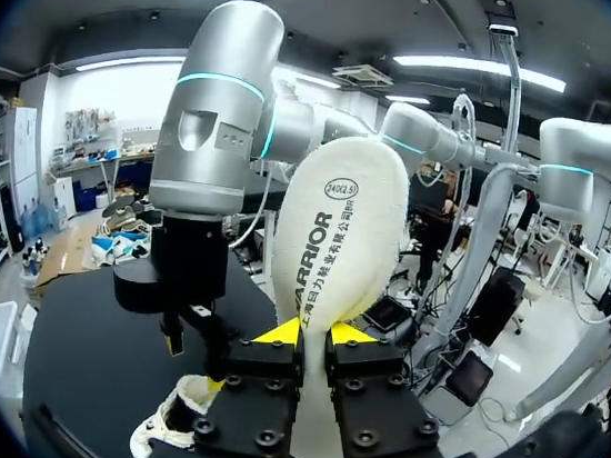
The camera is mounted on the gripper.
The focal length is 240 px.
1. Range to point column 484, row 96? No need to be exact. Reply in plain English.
I'd say 3134 mm.
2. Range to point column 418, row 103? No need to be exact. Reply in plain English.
I'd say 4825 mm.
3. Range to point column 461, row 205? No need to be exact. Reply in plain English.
I'd say 862 mm.
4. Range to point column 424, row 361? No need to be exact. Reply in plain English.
I'd say 957 mm.
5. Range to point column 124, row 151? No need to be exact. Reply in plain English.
I'd say 2992 mm.
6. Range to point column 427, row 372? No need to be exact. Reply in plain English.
I'd say 924 mm.
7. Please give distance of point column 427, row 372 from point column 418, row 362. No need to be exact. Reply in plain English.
Around 81 mm.
